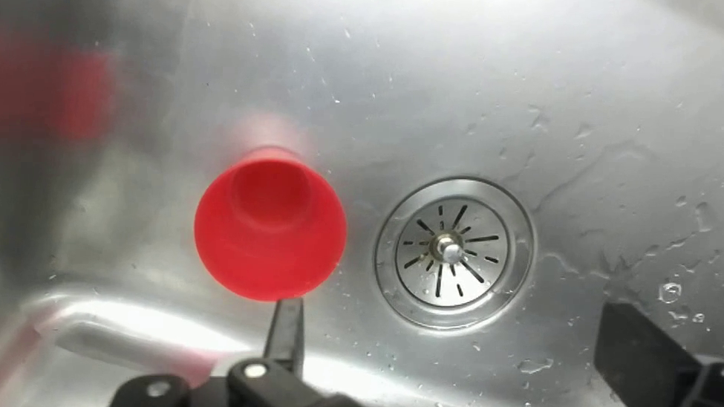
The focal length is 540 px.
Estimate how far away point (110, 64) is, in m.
0.318
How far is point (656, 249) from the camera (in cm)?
38.8
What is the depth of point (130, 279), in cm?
36.3
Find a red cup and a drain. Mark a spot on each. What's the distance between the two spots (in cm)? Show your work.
Red cup: pixel (269, 215), depth ≈ 35.4 cm
Drain: pixel (454, 248), depth ≈ 37.8 cm
Gap across the image ≈ 12.6 cm
Depth gap = 37.8 − 35.4 = 2.4 cm
Straight-line distance = √(gap across the image² + depth gap²) = √(12.6² + 2.4²) = 12.8 cm
